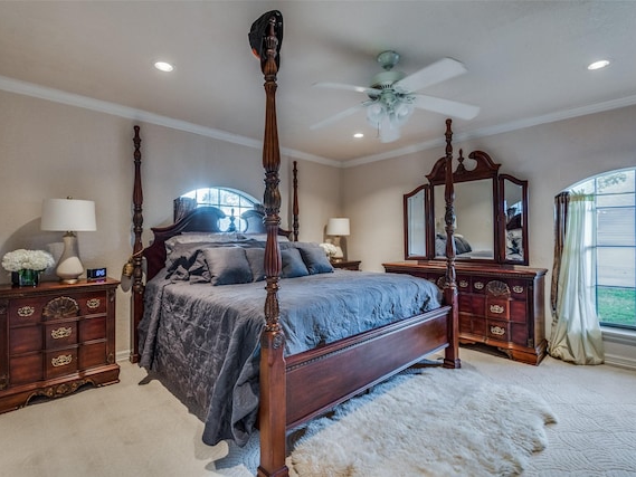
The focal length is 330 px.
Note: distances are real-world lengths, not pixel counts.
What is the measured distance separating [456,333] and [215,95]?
3.17 m

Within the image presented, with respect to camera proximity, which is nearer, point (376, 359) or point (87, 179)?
point (376, 359)

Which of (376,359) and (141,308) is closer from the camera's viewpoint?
(376,359)

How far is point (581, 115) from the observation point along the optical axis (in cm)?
340

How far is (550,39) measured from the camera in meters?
2.20

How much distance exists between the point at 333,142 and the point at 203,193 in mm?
1855

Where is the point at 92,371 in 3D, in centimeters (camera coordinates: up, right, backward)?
(-109, -185, -273)

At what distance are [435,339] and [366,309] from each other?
40.0 inches

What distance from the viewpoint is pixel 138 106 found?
10.9 ft

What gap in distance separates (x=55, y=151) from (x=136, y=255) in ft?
3.76

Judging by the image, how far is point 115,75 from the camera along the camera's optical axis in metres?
2.65

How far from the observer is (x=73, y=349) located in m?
2.66

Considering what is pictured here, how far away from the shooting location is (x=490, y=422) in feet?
7.20

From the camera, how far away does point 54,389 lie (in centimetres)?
254

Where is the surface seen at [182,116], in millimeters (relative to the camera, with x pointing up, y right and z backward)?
(1309, -1452, -3583)

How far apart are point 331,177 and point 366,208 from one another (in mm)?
801

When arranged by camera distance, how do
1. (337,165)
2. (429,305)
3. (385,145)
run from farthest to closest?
(337,165)
(385,145)
(429,305)

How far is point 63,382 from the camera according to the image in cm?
258

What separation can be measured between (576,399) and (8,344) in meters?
4.21

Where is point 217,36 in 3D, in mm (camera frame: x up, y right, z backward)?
(1308, -650, -2155)

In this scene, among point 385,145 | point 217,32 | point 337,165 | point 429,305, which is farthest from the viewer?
point 337,165

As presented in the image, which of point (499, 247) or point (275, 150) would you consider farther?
point (499, 247)

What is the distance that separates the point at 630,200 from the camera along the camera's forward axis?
3.35m
